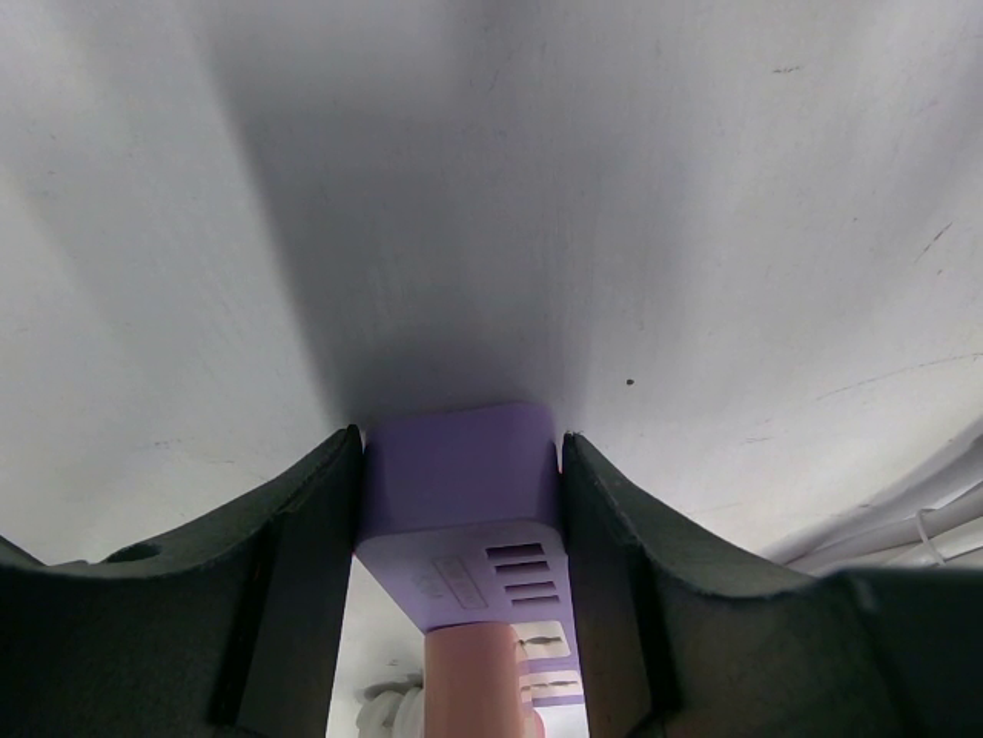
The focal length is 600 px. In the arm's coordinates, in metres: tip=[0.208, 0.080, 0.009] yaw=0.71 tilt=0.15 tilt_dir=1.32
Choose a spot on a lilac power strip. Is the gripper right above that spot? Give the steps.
Lilac power strip: at (458, 537)
Going straight down, the gripper lands at: (465, 444)
Error right in the picture ≈ -0.004 m
Error up in the picture ≈ 0.000 m
Picture right, in the arm's axes = (cos(yaw), sin(yaw)) = (cos(0.71), sin(0.71)) = (0.758, 0.652)
Picture up, in the arm's axes = (-sin(yaw), cos(yaw)) = (-0.652, 0.758)
Move = error right × picture right + error up × picture up = -0.004 × (0.758, 0.652) + 0.000 × (-0.652, 0.758) = (-0.003, -0.003) m
New position = tip + move = (0.208, 0.080) + (-0.003, -0.003) = (0.205, 0.077) m
Length of the move = √((-0.003)² + (-0.003)²) = 0.004 m
Lined up (within 0.02 m)? 0.004 < 0.02, so yes
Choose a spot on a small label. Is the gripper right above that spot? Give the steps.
Small label: at (452, 569)
Going straight down, the gripper lands at: (465, 444)
Error right in the picture ≈ -0.006 m
Error up in the picture ≈ -0.015 m
Picture right, in the arm's axes = (cos(yaw), sin(yaw)) = (cos(0.71), sin(0.71)) = (0.758, 0.652)
Picture up, in the arm's axes = (-sin(yaw), cos(yaw)) = (-0.652, 0.758)
Move = error right × picture right + error up × picture up = -0.006 × (0.758, 0.652) + (-0.015) × (-0.652, 0.758) = (0.005, -0.015) m
New position = tip + move = (0.208, 0.080) + (0.005, -0.015) = (0.213, 0.065) m
Length of the move = √(0.005² + (-0.015)²) = 0.016 m
Lined up (within 0.02 m)? 0.016 < 0.02, so yes
